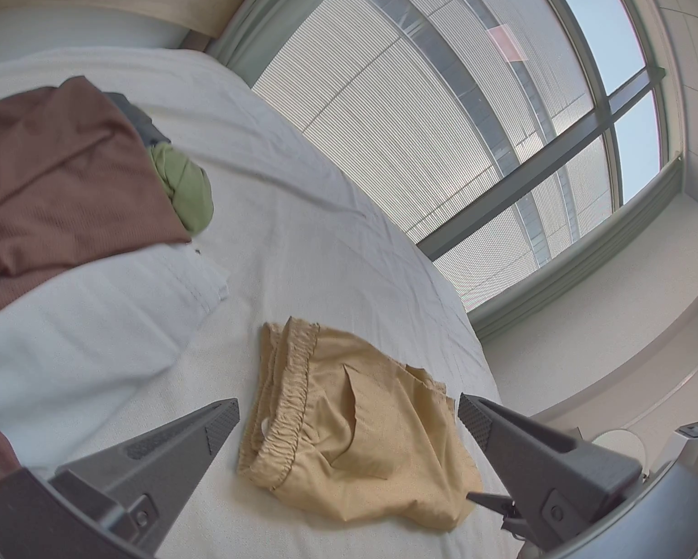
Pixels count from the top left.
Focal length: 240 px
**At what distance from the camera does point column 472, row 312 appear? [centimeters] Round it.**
Depth: 170 centimeters.

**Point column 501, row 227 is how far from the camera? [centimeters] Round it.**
137 centimeters.

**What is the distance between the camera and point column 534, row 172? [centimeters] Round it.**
Depth: 110 centimeters.

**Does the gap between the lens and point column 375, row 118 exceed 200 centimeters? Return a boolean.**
False

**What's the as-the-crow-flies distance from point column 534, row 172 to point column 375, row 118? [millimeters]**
About 985 millimeters.

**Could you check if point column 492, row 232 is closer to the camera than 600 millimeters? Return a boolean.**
False

